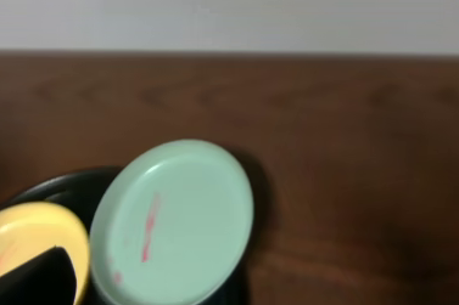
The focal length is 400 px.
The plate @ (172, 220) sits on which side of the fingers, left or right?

left

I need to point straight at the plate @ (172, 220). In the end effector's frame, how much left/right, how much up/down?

left 94 millimeters, then down 197 millimeters

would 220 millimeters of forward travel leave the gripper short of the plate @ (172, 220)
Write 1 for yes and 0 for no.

1

